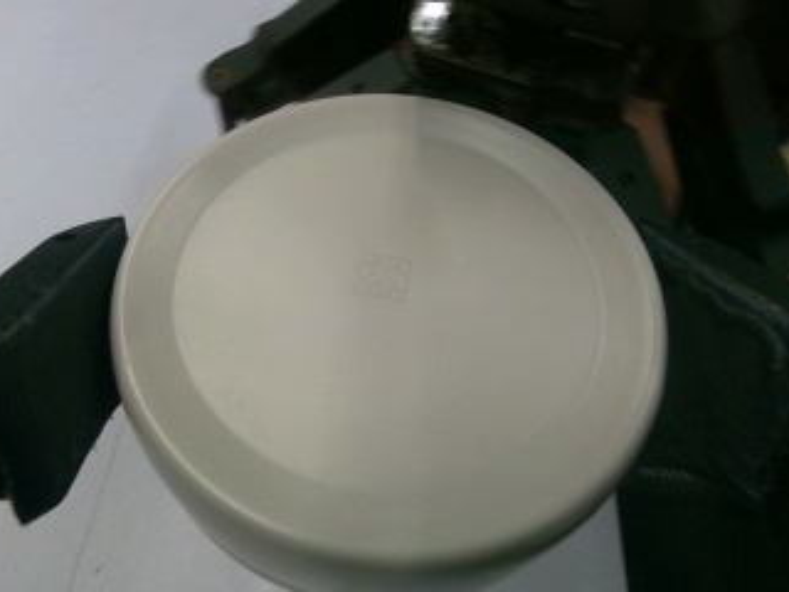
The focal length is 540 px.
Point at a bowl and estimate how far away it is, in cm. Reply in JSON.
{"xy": [388, 334], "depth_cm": 7.8}
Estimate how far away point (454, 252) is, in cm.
8.4
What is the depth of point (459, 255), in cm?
8.4
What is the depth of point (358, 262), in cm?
8.3
